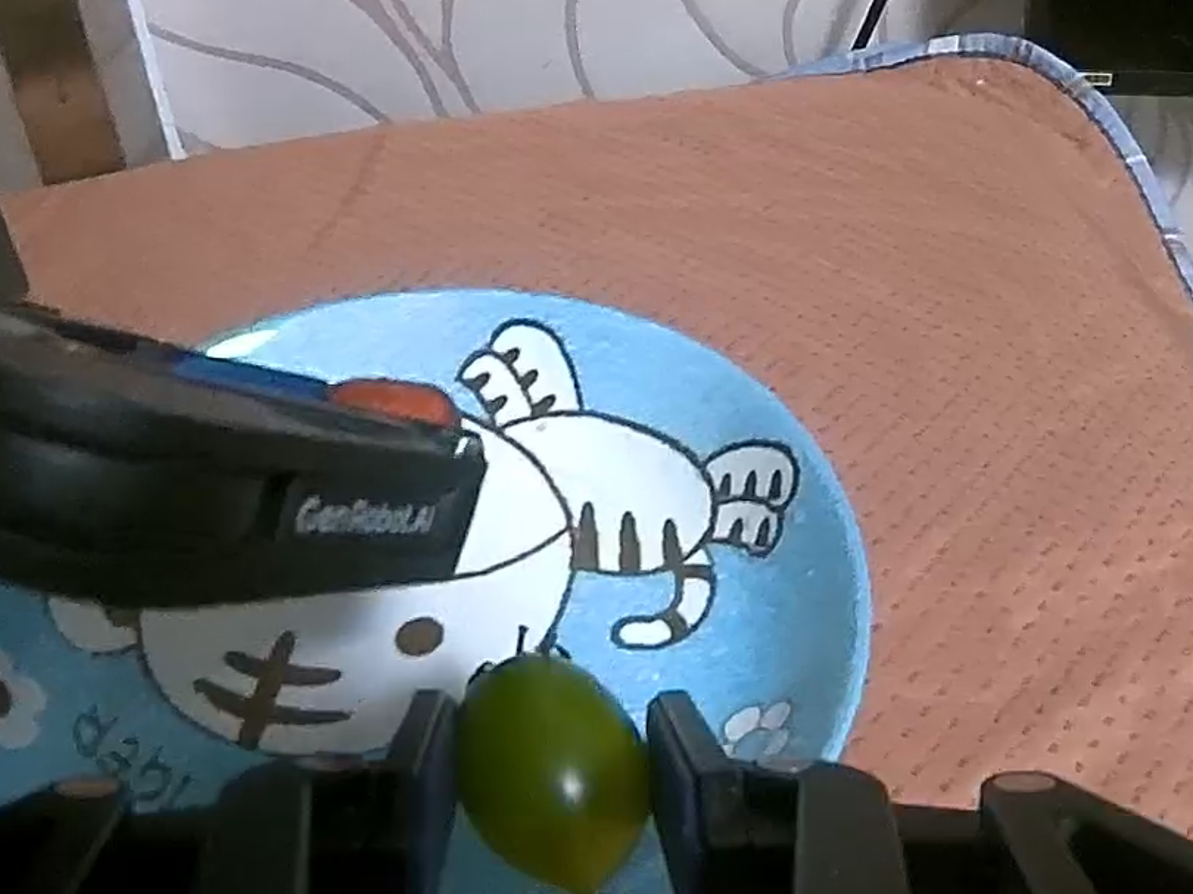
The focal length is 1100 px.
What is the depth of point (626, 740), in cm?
13.7
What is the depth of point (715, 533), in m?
0.244
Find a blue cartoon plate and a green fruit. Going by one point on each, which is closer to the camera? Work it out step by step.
Blue cartoon plate: pixel (662, 530), depth ≈ 25.2 cm
Green fruit: pixel (555, 769), depth ≈ 13.1 cm
Comparison: 13.1 < 25.2
Answer: green fruit
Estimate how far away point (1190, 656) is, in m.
0.213
